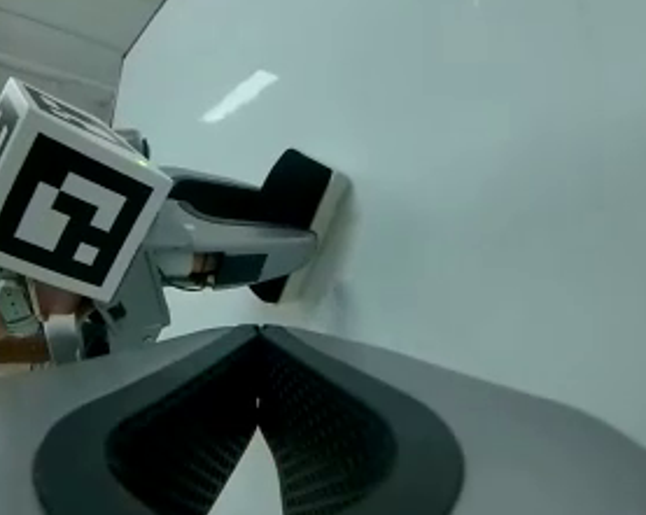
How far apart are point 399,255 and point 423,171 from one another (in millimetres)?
53

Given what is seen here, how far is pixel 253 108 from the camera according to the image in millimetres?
318

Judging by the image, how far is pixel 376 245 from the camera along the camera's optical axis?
23.3 cm

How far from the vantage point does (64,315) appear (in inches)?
7.23

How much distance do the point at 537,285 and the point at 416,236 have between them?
2.88 inches

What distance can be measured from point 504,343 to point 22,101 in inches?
9.72

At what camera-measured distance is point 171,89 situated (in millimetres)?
456

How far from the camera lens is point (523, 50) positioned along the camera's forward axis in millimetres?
159

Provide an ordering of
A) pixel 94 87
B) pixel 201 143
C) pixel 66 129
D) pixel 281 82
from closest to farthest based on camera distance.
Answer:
pixel 66 129
pixel 281 82
pixel 201 143
pixel 94 87

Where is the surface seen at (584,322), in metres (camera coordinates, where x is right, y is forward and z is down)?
(0.123, 0.155, 0.036)

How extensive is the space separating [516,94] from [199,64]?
39.5cm

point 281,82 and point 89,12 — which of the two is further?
point 89,12

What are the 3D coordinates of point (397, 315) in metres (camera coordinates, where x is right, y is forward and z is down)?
(0.046, 0.225, 0.037)

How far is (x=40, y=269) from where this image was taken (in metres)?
0.117

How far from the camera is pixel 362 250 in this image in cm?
24.1

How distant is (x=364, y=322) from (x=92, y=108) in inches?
150.52

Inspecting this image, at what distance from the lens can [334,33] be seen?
245 mm

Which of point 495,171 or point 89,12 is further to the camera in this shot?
point 89,12

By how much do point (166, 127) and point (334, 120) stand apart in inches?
13.02

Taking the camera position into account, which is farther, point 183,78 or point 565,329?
point 183,78

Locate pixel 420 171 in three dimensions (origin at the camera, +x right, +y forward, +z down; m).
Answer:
(0.060, 0.209, -0.050)

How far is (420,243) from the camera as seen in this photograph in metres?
0.212

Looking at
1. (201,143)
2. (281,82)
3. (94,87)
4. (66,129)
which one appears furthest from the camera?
(94,87)
